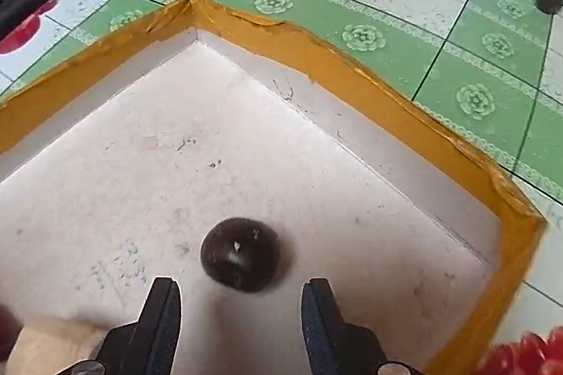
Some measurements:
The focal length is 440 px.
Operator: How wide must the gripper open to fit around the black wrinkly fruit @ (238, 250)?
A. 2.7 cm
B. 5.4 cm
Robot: A
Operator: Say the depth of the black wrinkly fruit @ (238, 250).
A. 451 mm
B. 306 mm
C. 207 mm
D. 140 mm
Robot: D
